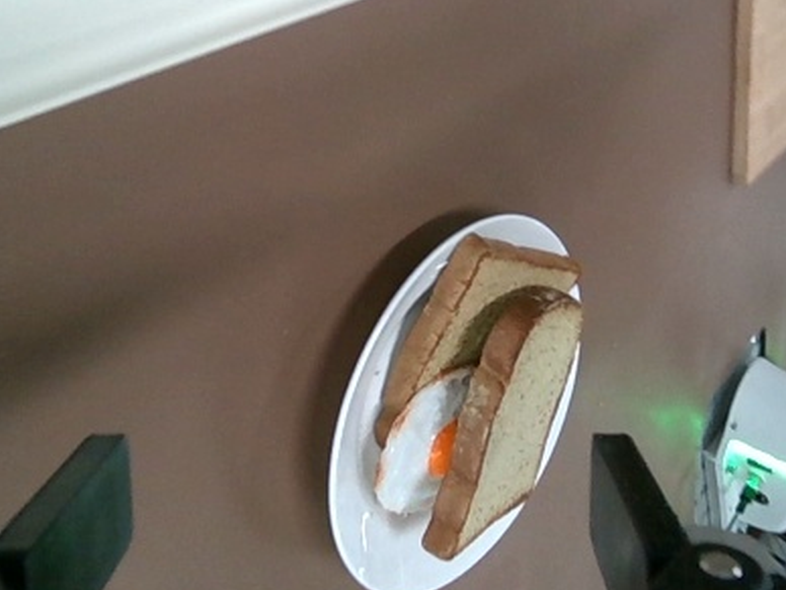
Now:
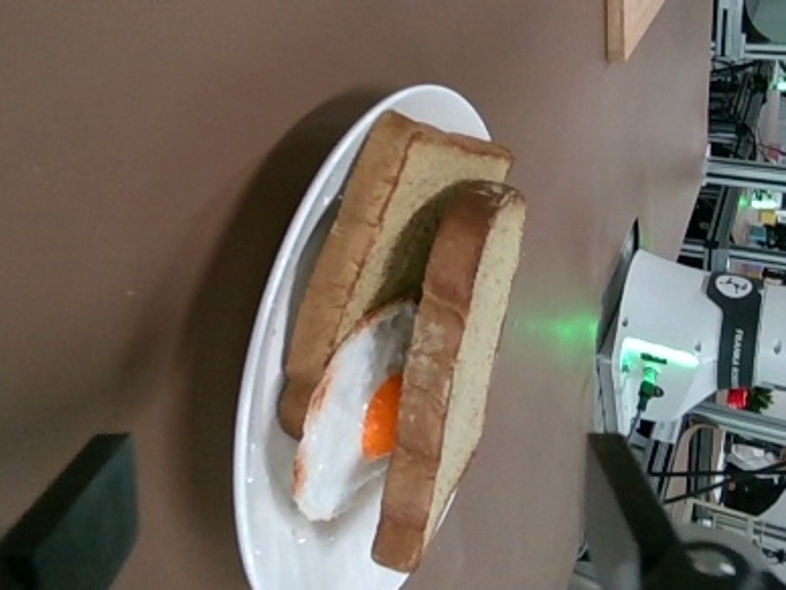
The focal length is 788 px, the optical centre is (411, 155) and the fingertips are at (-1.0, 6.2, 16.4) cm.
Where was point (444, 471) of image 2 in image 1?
[484, 496]
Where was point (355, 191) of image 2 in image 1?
[442, 285]
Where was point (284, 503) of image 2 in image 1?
[369, 493]
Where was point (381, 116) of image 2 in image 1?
[466, 237]
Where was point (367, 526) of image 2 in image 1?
[425, 523]
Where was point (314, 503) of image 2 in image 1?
[388, 497]
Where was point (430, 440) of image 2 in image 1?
[471, 469]
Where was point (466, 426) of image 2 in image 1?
[513, 470]
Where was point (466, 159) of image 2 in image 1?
[534, 270]
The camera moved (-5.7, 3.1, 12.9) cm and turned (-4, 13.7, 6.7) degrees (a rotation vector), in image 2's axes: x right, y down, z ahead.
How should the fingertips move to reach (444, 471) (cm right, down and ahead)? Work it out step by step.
Match in image 1: (484, 496)
Lens distortion: small
With the camera's turn undone = (484, 496) rotated by (4, -13.7, -6.7) degrees = (331, 433)
Parallax in x = 331 - 444 = -113 px
Pixels from centre = 331 - 411 = -80 px
Depth = (focal length × move right - pixels from centre × move ahead) / parallax = (788 × (-5.7) - (-80) × 12.9) / (-113) = (-4491.6 - (-1032)) / (-113) = -3459.6 / (-113) = 30.6 cm
Right of the camera = (x - centre x) × depth / focal length = (444 - 411) × 30.6 / 788 = 1.3 cm
Down from the camera = (y - centre y) × depth / focal length = (471 - 155) × 30.6 / 788 = 12.3 cm
Offset = (right, down, depth) - fingertips = (1.3, 12.3, 30.6) - (-1.0, 6.2, 16.4) = (2.3, 6.1, 14.2) cm
Is that point where the fingertips would close? no
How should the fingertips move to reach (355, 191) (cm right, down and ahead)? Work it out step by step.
Match in image 1: (442, 285)
Lens distortion: small
With the camera's turn undone = (442, 285) rotated by (4, -13.7, -6.7) degrees = (264, 237)
Parallax in x = 264 - 355 = -91 px
Pixels from centre = 264 - 411 = -147 px
Depth = (focal length × move right - pixels from centre × move ahead) / parallax = (788 × (-5.7) - (-147) × 12.9) / (-91) = (-4491.6 - (-1896.3)) / (-91) = -2595.3 / (-91) = 28.5 cm
Right of the camera = (x - centre x) × depth / focal length = (355 - 411) × 28.5 / 788 = -2.0 cm
Down from the camera = (y - centre y) × depth / focal length = (191 - 155) × 28.5 / 788 = 1.3 cm
Offset = (right, down, depth) - fingertips = (-2.0, 1.3, 28.5) - (-1.0, 6.2, 16.4) = (-1.0, -4.9, 12.1) cm
Is that point where the fingertips would close? no
